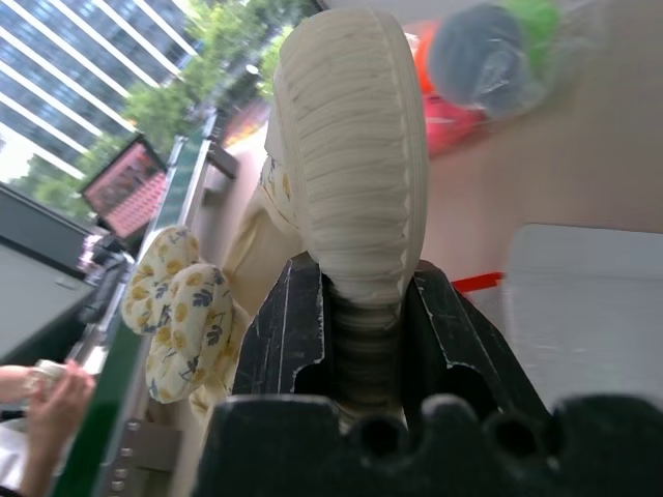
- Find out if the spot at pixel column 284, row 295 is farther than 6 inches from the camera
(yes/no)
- no
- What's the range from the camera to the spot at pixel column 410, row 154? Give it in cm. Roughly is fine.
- 7 centimeters
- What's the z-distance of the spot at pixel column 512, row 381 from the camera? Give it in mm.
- 62 millimeters
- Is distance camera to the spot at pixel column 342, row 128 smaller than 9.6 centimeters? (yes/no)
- yes
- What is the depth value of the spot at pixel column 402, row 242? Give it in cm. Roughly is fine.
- 7 centimeters
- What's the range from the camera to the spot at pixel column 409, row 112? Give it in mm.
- 69 millimeters
